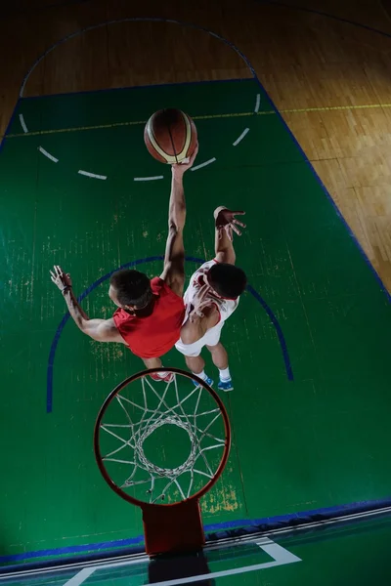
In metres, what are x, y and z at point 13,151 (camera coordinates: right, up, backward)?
(-2.16, 1.67, -5.23)

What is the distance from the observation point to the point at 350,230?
15.5 ft

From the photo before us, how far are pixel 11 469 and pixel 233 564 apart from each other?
2.07 metres

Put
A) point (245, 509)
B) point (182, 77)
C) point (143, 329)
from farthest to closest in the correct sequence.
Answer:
point (182, 77) > point (245, 509) > point (143, 329)

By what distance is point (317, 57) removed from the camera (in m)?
6.32

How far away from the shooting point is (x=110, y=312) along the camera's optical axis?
4176 millimetres

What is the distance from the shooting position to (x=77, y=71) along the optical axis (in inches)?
238

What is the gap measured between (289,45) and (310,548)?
6494 millimetres

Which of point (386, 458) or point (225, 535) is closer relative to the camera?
point (225, 535)

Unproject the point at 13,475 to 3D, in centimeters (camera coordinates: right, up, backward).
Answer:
(-145, -145, -350)

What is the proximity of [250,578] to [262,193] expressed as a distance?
148 inches

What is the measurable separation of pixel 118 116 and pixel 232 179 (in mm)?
1747

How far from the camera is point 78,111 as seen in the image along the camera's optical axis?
5.60m

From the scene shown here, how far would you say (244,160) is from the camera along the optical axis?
5121 mm

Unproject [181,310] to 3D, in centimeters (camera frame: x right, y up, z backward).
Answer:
(-9, -11, -285)

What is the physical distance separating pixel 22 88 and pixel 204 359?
4.51 m

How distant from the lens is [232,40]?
644 cm

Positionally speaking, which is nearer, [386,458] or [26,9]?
[386,458]

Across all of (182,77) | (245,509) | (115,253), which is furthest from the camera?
(182,77)

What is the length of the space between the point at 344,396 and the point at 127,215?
2812 mm

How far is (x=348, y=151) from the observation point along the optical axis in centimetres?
533

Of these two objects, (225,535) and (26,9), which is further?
(26,9)

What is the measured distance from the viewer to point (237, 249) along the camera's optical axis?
452cm
